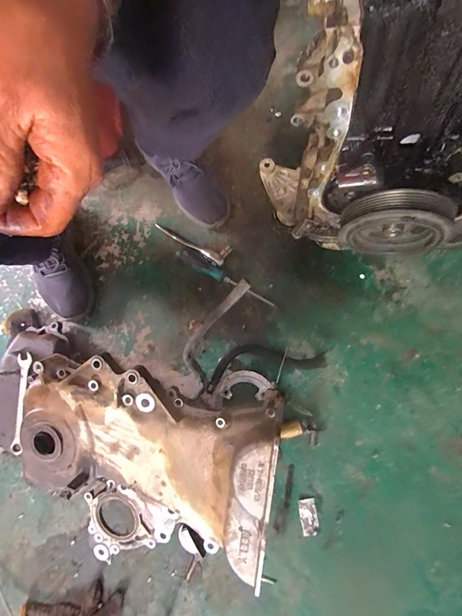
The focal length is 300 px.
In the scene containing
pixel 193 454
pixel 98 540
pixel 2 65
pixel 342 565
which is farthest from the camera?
pixel 342 565

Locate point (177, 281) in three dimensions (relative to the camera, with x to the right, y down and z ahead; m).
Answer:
(-0.111, -0.056, 0.627)

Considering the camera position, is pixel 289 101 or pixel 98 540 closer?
pixel 98 540

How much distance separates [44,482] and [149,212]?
517 mm

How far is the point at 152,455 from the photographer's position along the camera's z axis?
0.414 metres

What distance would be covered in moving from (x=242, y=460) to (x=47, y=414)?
301 millimetres

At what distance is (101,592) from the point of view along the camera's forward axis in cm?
52.3

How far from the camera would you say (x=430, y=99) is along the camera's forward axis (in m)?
0.273

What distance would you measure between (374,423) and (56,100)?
62.0 centimetres

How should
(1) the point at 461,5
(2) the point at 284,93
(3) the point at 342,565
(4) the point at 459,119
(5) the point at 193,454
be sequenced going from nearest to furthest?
(1) the point at 461,5
(4) the point at 459,119
(5) the point at 193,454
(3) the point at 342,565
(2) the point at 284,93

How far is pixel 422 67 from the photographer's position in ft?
0.794

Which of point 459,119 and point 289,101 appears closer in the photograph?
point 459,119

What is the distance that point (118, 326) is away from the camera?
60.0 centimetres

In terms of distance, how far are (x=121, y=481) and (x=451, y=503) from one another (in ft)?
1.861

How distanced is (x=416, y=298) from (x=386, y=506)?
0.388 meters

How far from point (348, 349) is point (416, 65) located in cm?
43.6

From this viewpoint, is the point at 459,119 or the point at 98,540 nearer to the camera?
the point at 459,119

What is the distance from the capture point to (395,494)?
0.538 meters

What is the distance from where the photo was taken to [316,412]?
1.833 feet

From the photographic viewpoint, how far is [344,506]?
543 mm

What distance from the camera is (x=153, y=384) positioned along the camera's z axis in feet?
1.369

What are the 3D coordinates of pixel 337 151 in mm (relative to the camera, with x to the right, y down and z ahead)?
(119, -174, 336)

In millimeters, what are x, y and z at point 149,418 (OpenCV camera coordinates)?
(-113, 154, 418)
